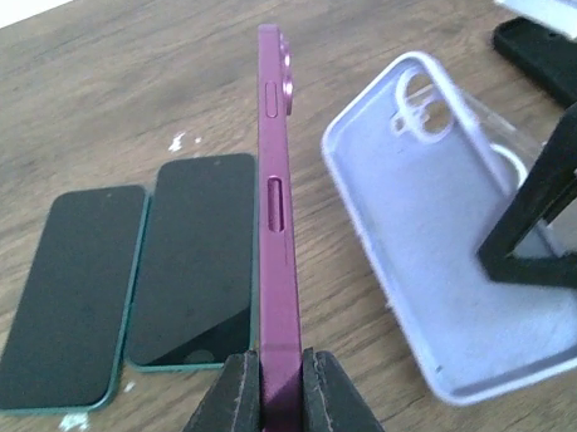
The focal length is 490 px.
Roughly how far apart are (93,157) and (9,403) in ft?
0.60

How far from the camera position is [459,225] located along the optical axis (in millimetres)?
219

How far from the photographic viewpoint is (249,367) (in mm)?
84

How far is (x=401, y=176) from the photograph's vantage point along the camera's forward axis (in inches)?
9.51

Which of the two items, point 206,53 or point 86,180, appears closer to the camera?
point 86,180

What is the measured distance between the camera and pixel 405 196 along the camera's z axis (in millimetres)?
240

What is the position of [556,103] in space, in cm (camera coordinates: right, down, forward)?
(18.7, -7.8, 34.2)

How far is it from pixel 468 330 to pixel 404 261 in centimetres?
4.4

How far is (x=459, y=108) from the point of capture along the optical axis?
0.21m

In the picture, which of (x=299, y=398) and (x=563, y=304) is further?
(x=563, y=304)

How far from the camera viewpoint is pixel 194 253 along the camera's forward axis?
0.30m

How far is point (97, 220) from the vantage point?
0.32 meters

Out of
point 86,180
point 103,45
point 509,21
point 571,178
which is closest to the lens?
point 571,178

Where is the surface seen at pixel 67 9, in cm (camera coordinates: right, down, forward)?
(-23.8, -22.3, 51.7)

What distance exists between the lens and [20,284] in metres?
0.31

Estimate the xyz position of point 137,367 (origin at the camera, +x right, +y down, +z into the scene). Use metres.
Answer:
(-0.080, 0.080, 0.260)

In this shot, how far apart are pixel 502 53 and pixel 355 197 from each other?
0.696 ft

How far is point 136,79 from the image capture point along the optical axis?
423mm

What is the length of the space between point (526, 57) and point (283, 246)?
335mm

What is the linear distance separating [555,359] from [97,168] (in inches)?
12.29

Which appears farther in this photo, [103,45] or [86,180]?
[103,45]

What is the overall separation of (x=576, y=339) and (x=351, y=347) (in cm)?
10.8

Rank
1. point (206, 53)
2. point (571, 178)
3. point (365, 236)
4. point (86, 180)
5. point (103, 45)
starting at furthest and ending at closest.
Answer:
1. point (103, 45)
2. point (206, 53)
3. point (86, 180)
4. point (365, 236)
5. point (571, 178)
